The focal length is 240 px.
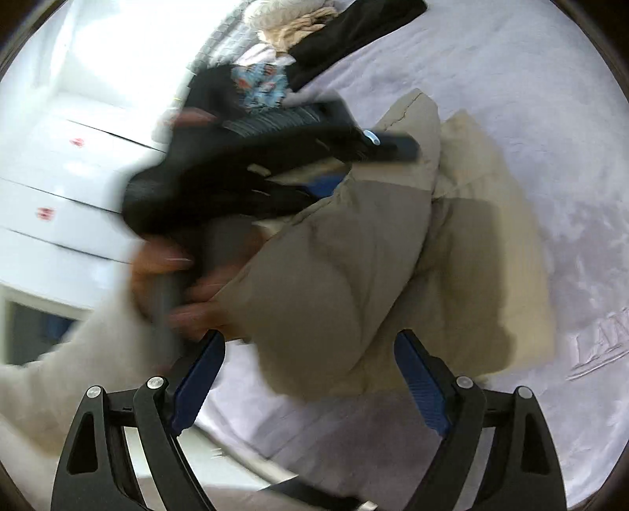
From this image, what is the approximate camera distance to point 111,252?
4.449ft

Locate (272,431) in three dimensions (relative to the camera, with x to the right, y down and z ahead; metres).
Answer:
(-0.052, 0.232, 0.284)

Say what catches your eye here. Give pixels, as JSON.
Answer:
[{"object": "jacket", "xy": [354, 256]}]

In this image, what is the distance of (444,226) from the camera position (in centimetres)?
20.4

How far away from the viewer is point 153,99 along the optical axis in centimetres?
144.9

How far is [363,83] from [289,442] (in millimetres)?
609

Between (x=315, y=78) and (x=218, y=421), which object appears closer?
(x=218, y=421)

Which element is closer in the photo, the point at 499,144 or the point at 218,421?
the point at 499,144

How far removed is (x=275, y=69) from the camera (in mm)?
668

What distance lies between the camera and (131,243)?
4.916 ft

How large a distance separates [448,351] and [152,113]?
249.3cm

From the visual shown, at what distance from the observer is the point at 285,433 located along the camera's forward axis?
269mm

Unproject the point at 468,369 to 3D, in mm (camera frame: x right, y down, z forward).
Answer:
(139, 88, 163)

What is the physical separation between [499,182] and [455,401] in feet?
0.734

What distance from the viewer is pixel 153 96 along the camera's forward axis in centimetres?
144.1

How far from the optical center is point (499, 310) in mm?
155

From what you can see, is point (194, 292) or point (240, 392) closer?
point (194, 292)

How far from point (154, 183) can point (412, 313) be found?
0.215 metres
